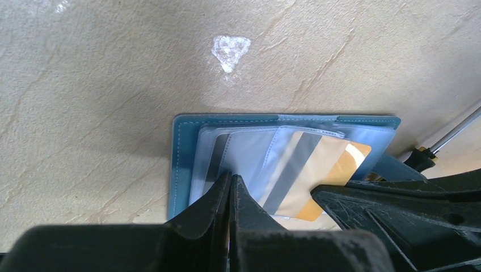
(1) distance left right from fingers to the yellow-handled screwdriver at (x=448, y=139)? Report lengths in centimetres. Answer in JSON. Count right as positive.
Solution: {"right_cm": 20}
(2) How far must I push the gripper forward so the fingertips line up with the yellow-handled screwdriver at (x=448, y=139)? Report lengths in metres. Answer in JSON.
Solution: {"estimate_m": 0.07}
